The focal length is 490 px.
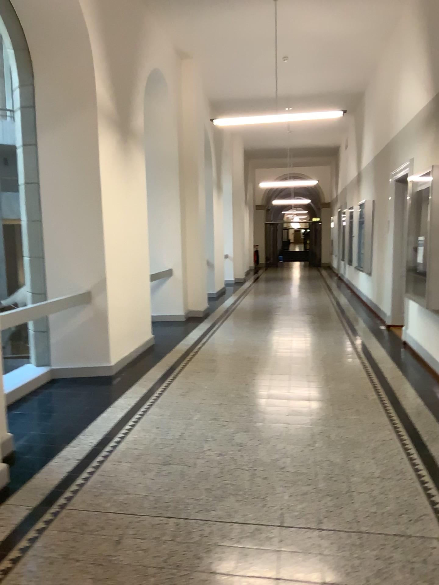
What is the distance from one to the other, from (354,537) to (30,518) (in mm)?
1726

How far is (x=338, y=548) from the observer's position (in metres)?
2.37

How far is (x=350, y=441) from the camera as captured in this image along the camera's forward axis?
11.7ft

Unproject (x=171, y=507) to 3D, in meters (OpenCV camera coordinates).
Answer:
(-0.27, 1.22, 2.74)

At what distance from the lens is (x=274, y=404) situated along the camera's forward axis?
14.3ft

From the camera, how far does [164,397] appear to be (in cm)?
459

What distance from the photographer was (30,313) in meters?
4.21

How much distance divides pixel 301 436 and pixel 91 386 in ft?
7.54

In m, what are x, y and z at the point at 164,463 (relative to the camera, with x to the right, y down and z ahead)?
(-0.37, 1.16, 3.27)

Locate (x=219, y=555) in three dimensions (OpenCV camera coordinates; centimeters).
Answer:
(0, 127, 234)

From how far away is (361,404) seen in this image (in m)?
4.32

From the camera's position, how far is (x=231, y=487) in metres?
2.95

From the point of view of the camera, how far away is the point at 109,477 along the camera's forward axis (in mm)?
3105

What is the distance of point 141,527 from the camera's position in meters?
2.56

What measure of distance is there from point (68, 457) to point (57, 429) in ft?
1.72
